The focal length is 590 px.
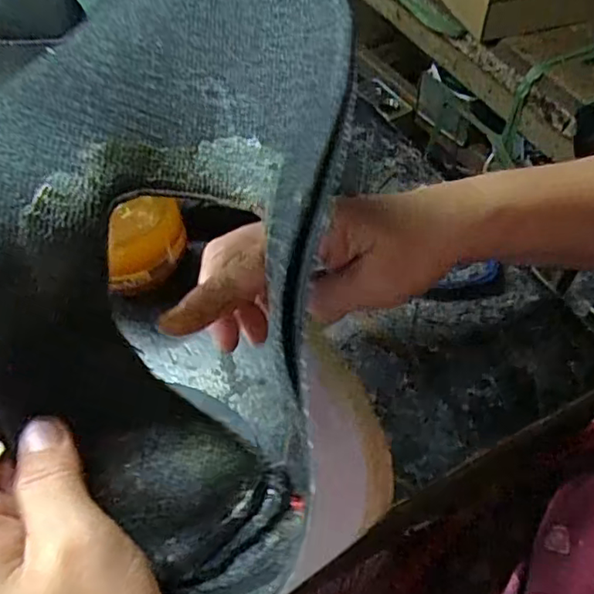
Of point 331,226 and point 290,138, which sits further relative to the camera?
point 331,226

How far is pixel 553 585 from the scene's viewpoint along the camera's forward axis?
0.284m

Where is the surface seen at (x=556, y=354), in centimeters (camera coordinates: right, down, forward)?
(15.4, 3.4, 34.8)

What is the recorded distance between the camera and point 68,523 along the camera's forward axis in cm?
17.5

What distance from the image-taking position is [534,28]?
1021mm

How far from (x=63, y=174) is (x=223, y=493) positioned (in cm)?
12.6

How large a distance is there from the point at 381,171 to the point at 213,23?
0.781 ft

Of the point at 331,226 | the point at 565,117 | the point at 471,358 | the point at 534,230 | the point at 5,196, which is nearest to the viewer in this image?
the point at 5,196

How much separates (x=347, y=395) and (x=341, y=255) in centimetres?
8.6

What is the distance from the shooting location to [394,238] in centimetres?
26.3

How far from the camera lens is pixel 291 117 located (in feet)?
0.686

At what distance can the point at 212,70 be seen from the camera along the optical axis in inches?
9.17

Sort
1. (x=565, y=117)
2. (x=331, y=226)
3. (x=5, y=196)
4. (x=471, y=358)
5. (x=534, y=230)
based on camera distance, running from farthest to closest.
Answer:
(x=565, y=117) → (x=471, y=358) → (x=534, y=230) → (x=331, y=226) → (x=5, y=196)

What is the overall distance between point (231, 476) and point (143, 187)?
111 millimetres

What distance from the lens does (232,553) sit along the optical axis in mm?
210

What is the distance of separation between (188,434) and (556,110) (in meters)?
0.918

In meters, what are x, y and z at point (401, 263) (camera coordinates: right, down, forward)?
(0.046, -0.015, 0.261)

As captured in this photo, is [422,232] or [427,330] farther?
[427,330]

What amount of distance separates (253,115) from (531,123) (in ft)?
3.004

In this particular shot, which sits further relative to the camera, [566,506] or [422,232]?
[566,506]

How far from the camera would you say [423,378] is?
0.346 metres

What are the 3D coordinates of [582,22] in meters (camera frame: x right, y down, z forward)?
(0.501, -0.483, 1.034)

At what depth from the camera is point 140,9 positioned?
0.245m
